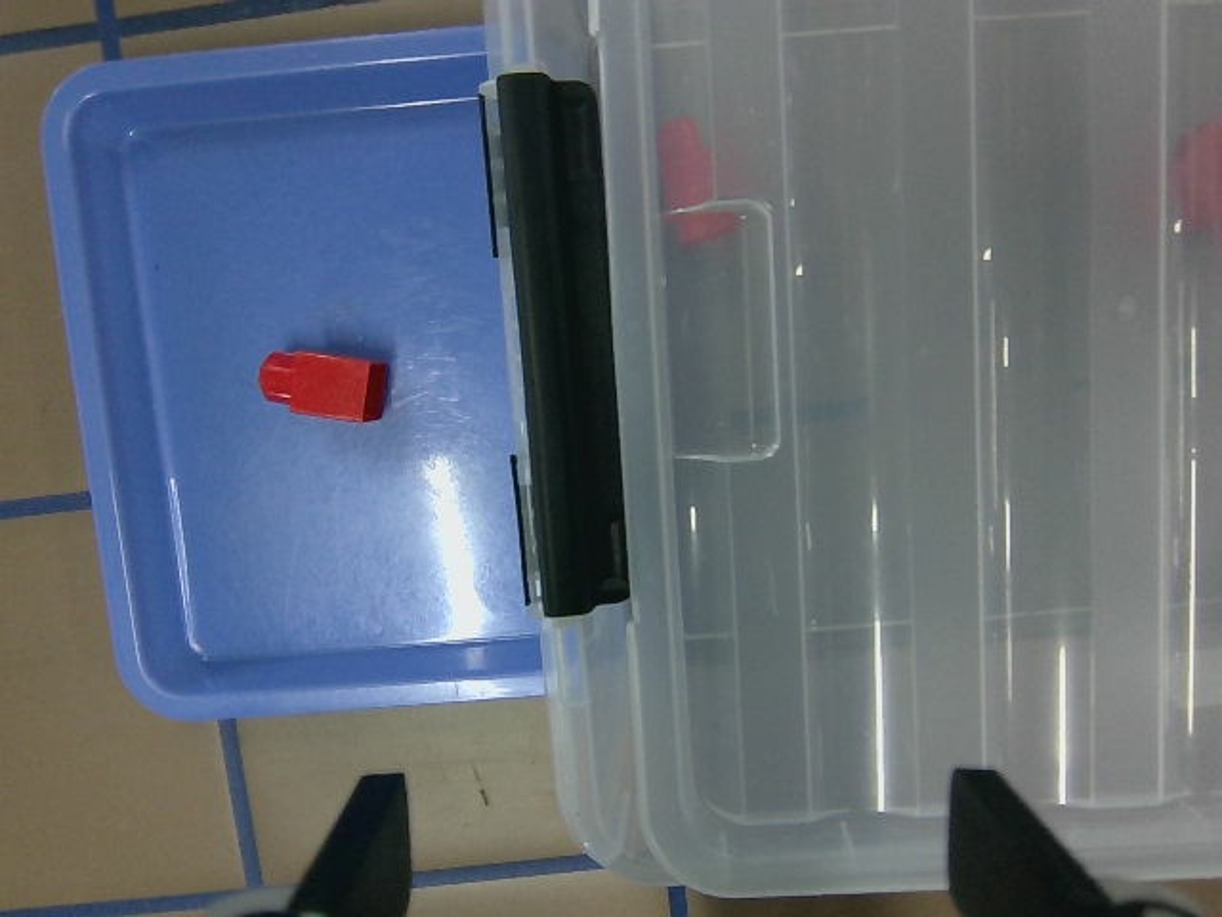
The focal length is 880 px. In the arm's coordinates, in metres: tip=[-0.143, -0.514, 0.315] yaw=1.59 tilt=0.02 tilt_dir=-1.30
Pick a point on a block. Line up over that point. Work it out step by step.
Block: at (327, 383)
Spot straight below the gripper: (653, 505)
Offset right in the image ≈ -0.161 m
Offset up in the image ≈ 0.067 m
Image right, in the arm's axes = (cos(yaw), sin(yaw)) = (cos(1.59), sin(1.59)) = (-0.019, 1.000)
Image up, in the arm's axes = (-sin(yaw), cos(yaw)) = (-1.000, -0.019)
Move = offset right * image right + offset up * image up = -0.161 * (-0.019, 1.000) + 0.067 * (-1.000, -0.019) = (-0.064, -0.162) m
New position = tip + move = (-0.143, -0.514) + (-0.064, -0.162) = (-0.207, -0.676) m
Length of the move = sqrt((-0.064)^2 + (-0.162)^2) = 0.174 m
Lined up before the move (within 0.02 m)? 0.174 >= 0.02, so no
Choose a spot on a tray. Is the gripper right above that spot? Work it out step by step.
Tray: at (289, 633)
Spot straight below the gripper: (653, 505)
Offset right in the image ≈ -0.197 m
Offset up in the image ≈ -0.068 m
Image right, in the arm's axes = (cos(yaw), sin(yaw)) = (cos(1.59), sin(1.59)) = (-0.019, 1.000)
Image up, in the arm's axes = (-sin(yaw), cos(yaw)) = (-1.000, -0.019)
Move = offset right * image right + offset up * image up = -0.197 * (-0.019, 1.000) + (-0.068) * (-1.000, -0.019) = (0.072, -0.196) m
New position = tip + move = (-0.143, -0.514) + (0.072, -0.196) = (-0.071, -0.710) m
Length of the move = sqrt(0.072^2 + (-0.196)^2) = 0.209 m
Lined up (within 0.02 m)? 0.209 >= 0.02, so no
